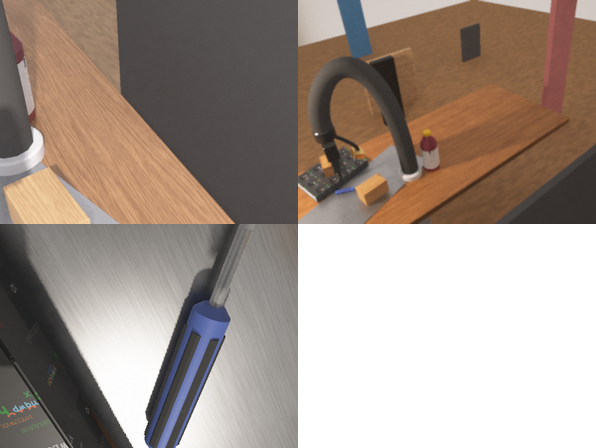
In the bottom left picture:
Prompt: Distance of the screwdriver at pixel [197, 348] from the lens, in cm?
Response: about 12.7 cm

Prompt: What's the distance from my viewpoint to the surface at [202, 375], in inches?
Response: about 5.2 in

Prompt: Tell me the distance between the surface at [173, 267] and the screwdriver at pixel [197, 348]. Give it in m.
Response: about 0.031 m

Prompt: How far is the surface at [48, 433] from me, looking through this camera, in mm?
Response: about 124 mm

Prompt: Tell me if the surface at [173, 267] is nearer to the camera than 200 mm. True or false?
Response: true

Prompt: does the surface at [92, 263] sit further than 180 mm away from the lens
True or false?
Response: false

